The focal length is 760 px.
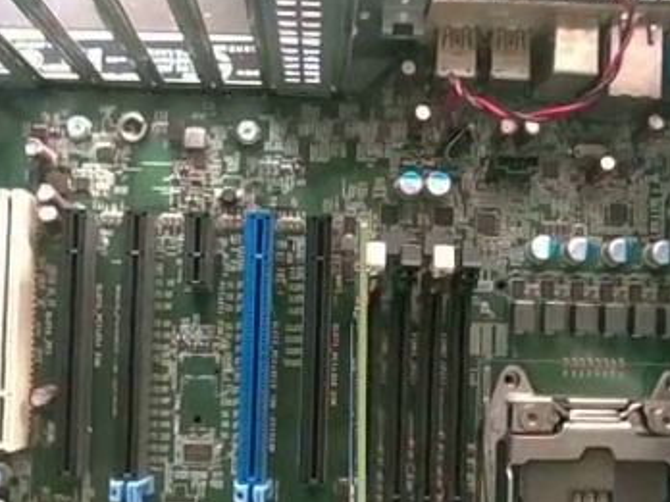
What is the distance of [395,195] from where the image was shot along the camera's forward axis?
26.7 centimetres

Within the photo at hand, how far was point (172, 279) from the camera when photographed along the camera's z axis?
0.261 metres

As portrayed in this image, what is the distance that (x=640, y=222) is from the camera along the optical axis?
269 mm

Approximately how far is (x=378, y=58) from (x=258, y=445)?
0.140 metres

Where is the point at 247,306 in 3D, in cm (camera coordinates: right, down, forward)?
(-2.9, 1.9, 25.1)

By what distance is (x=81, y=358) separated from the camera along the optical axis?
0.816 ft

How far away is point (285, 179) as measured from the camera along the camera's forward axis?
0.877 ft

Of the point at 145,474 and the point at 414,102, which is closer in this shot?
the point at 145,474

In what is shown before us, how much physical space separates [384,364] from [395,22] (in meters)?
0.111

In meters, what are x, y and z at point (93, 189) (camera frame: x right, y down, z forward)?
(-0.084, -0.021, 0.265)

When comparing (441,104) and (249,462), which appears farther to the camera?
(441,104)

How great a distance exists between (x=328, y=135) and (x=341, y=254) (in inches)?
1.66

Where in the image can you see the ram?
(362, 422)

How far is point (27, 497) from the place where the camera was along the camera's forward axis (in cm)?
24.9

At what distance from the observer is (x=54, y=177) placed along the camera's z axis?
26.4cm

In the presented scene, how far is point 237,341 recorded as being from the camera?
0.850 ft

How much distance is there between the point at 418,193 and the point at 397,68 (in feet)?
0.146
